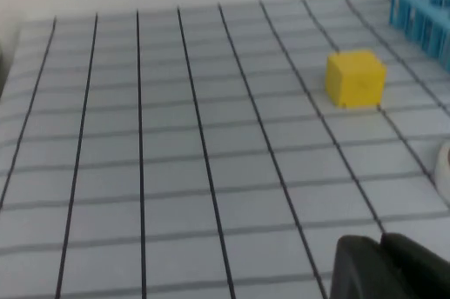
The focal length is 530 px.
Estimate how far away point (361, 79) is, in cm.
42.8
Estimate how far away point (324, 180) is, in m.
0.369
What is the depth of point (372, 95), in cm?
43.9
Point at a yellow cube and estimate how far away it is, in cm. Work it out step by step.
Location: (356, 78)
Edges: (325, 79), (385, 79)
Span in the image = 385 - 325 = 60 px
True span ~ 4.9 cm
Depth = focal length * true span / span in the image = 530 * 4.9 / 60 = 43.3 cm
